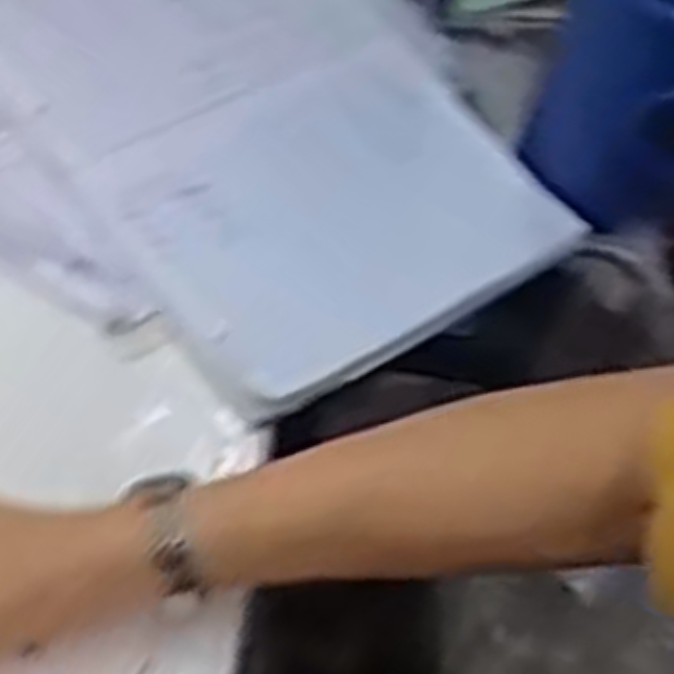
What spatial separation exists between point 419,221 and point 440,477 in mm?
224

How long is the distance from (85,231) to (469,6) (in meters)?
0.390

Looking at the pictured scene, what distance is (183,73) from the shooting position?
0.704 m

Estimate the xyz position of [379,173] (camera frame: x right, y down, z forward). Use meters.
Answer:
(0.021, -0.081, 0.702)

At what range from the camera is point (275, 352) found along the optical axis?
626mm

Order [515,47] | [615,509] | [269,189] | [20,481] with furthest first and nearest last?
1. [515,47]
2. [269,189]
3. [20,481]
4. [615,509]

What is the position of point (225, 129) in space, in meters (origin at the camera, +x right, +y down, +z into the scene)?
(-0.055, -0.102, 0.689)

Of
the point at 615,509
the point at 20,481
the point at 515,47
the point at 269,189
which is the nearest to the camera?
the point at 615,509

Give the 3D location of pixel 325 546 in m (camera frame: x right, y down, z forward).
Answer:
(-0.004, 0.074, 0.510)

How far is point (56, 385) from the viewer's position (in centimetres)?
60.8

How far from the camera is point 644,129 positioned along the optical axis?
638 millimetres

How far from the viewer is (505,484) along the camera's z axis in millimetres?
499

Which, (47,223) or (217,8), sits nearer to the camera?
(47,223)

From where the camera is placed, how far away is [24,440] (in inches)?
23.76

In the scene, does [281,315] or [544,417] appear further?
[281,315]

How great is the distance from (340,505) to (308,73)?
28.8cm

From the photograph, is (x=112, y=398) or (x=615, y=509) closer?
(x=615, y=509)

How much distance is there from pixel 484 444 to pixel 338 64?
294mm

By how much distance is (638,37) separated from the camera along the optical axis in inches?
24.22

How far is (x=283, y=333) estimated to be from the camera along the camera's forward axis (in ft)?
2.079

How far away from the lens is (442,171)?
71.0 centimetres

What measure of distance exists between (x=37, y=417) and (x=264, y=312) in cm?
11.1

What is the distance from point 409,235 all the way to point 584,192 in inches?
3.42
